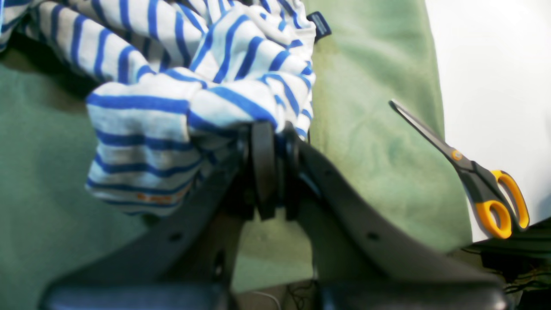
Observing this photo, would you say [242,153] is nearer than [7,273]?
Yes

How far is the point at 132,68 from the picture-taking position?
0.492ft

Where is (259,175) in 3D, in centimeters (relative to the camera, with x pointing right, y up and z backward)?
(-0.7, -0.8, -9.5)

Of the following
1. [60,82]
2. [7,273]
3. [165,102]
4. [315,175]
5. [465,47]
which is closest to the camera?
[315,175]

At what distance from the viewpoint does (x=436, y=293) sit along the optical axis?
1.44 inches

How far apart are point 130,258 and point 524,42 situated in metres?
0.558

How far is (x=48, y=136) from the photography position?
0.567 feet

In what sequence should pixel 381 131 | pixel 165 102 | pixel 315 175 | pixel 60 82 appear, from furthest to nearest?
1. pixel 381 131
2. pixel 60 82
3. pixel 165 102
4. pixel 315 175

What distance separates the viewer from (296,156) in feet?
0.305

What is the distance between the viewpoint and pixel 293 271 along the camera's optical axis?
19.8 centimetres

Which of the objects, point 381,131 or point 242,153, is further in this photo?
point 381,131

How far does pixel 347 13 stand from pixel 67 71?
285 mm

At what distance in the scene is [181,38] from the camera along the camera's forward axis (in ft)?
0.538

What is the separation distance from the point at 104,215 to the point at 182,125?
0.117 m

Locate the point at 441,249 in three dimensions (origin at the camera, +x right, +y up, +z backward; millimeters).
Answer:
(170, -96, -241)

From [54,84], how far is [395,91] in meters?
0.319

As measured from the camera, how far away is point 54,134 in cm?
17.4

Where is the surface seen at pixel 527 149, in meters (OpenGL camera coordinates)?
(0.330, 0.008, -0.305)

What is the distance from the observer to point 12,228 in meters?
0.155

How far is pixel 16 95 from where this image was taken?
0.173 metres

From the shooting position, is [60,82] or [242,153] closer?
[242,153]

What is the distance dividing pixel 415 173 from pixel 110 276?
0.270 metres
